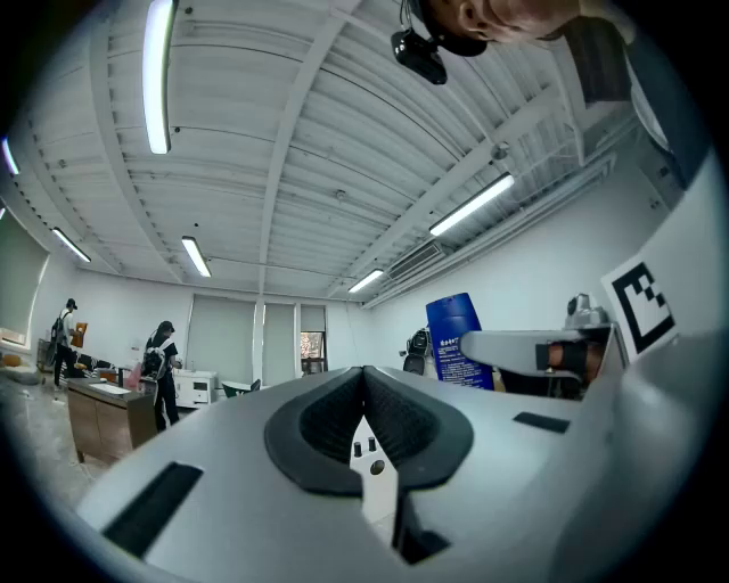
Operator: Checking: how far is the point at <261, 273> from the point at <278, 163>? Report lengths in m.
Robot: 2.24 meters
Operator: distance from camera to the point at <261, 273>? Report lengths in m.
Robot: 2.91 meters
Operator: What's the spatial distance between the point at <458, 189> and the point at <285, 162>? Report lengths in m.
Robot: 1.97 meters
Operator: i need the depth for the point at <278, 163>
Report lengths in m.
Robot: 1.17 meters
